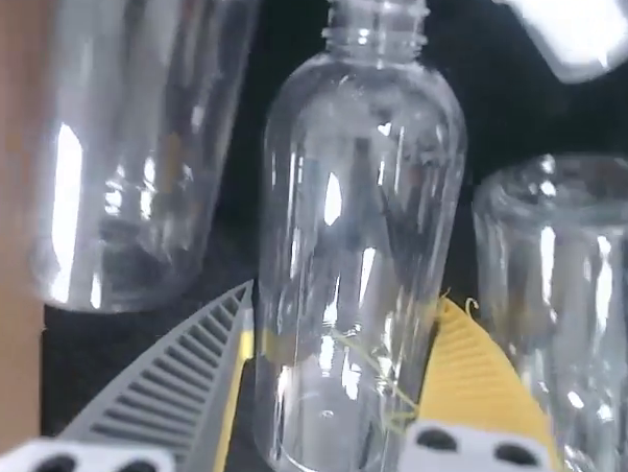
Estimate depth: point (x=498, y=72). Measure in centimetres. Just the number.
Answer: 11.7
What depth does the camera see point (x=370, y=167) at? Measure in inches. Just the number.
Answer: 3.6
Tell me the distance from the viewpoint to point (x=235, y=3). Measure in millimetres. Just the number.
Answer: 107
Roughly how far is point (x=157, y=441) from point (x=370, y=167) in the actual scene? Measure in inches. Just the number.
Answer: 2.4
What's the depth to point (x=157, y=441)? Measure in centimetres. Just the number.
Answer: 8.1
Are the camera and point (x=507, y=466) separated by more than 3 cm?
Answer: yes
